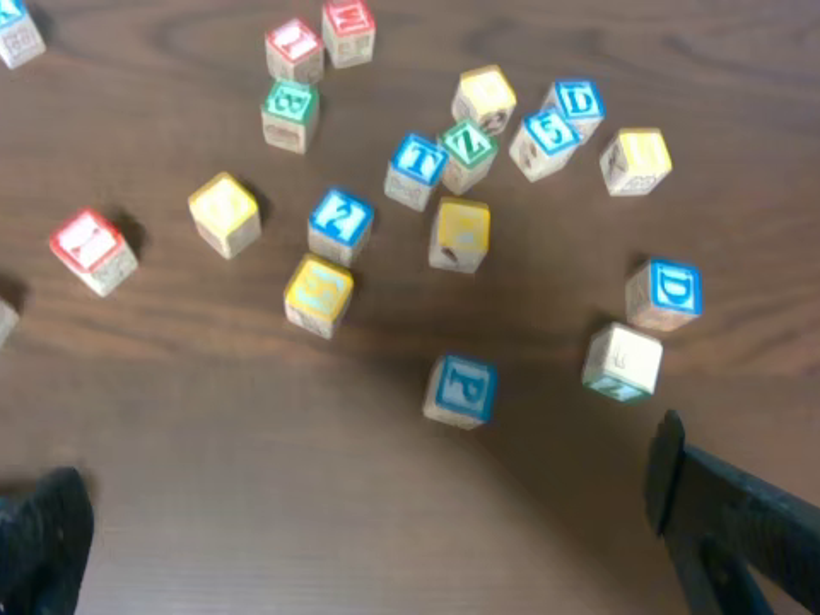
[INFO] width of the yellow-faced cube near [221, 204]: 3.9 centimetres
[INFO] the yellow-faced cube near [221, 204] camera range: 32.7 centimetres
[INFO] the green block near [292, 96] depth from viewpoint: 36.0 centimetres
